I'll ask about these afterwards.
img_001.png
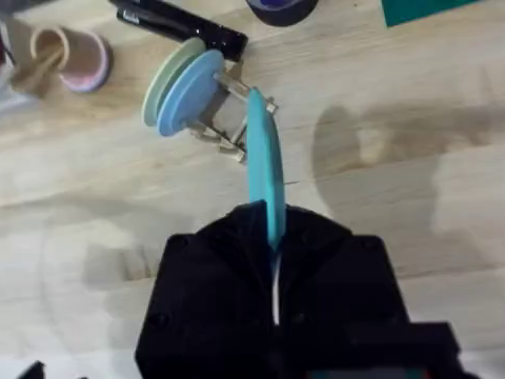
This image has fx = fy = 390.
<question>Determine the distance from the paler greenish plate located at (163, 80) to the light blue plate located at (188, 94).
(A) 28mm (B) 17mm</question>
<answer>A</answer>
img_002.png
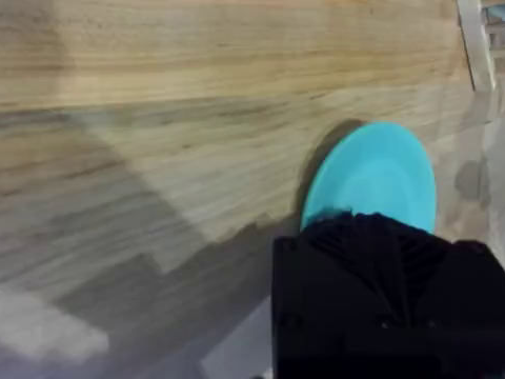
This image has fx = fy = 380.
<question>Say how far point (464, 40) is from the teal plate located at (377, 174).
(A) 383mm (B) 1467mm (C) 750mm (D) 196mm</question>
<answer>D</answer>
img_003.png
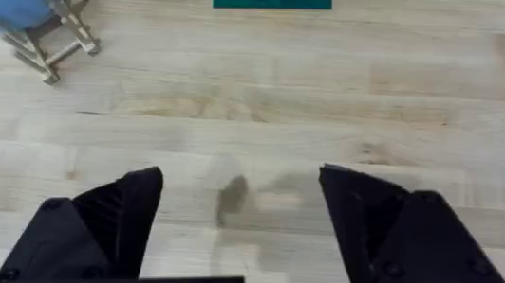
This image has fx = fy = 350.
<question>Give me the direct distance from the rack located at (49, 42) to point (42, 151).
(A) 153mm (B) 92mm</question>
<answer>A</answer>
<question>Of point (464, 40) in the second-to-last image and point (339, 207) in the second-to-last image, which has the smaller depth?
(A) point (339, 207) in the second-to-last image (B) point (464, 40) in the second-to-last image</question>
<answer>A</answer>
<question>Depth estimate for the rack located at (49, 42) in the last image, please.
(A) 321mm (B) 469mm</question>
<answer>B</answer>
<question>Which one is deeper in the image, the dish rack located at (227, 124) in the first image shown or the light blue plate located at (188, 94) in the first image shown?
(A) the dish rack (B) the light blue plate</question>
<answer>A</answer>
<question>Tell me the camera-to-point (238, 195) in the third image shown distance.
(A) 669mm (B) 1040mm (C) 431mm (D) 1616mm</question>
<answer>C</answer>
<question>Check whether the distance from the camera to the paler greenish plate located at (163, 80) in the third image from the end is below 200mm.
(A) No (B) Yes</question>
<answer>A</answer>
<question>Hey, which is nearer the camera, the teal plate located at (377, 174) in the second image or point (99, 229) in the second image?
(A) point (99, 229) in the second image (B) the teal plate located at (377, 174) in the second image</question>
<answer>A</answer>
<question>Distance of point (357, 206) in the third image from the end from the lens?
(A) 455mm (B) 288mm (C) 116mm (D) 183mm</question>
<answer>A</answer>
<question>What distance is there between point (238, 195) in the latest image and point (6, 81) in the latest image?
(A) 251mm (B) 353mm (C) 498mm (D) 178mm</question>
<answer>B</answer>
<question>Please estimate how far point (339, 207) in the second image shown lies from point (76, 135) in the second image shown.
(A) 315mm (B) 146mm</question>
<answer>B</answer>
